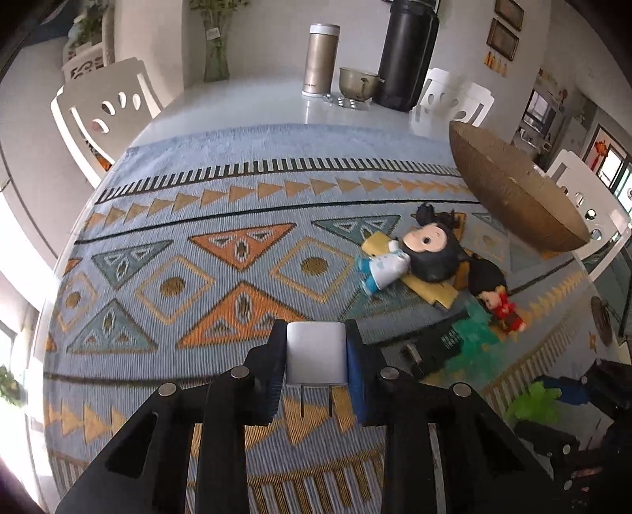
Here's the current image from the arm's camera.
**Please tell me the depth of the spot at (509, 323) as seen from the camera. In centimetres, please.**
13.4 cm

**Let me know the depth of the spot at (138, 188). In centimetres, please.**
20.2 cm

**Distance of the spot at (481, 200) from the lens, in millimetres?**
230 mm

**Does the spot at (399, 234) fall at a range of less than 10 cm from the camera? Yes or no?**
No

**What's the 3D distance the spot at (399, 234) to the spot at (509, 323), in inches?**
4.7 in

